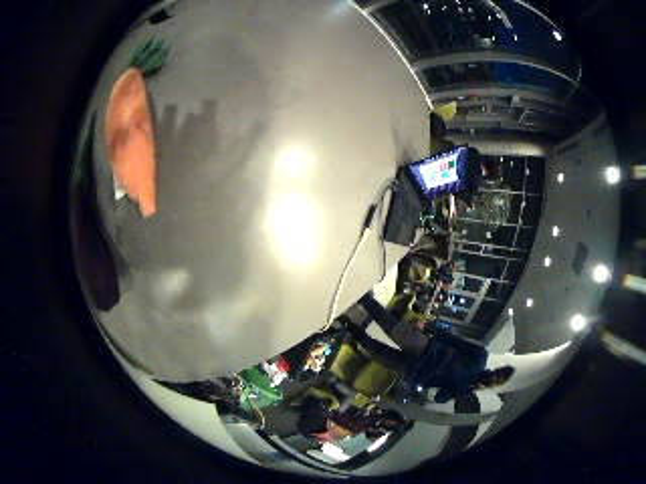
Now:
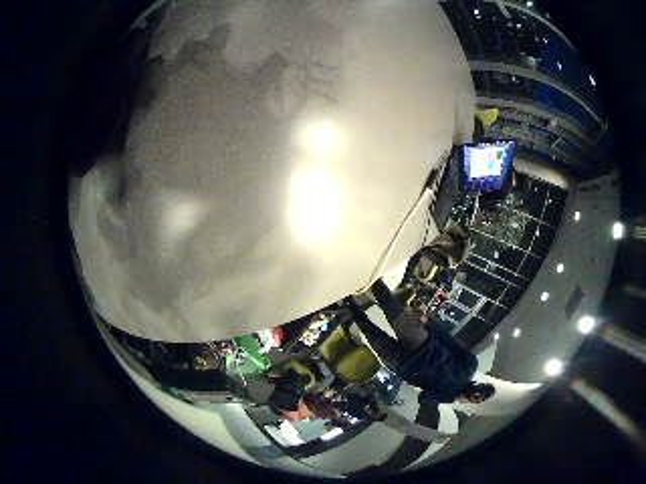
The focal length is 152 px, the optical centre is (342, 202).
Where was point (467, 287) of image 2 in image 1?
[468, 274]
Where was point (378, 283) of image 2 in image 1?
[367, 299]
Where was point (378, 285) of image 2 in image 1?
[369, 301]
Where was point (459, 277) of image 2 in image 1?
[458, 266]
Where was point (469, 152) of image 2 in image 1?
[417, 170]
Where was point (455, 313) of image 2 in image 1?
[465, 300]
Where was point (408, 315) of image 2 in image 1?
[404, 325]
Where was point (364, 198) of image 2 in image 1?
[285, 270]
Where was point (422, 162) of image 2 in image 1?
[352, 208]
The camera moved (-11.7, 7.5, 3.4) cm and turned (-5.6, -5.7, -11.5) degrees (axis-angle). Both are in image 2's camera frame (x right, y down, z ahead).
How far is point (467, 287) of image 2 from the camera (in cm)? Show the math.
Same point in image 1: (468, 274)
Lens distortion: too large to triangulate
Estimated depth ≈ 432.6 cm
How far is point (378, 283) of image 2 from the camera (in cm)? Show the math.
Same point in image 1: (367, 299)
Lens distortion: too large to triangulate
Estimated depth ≈ 107.6 cm
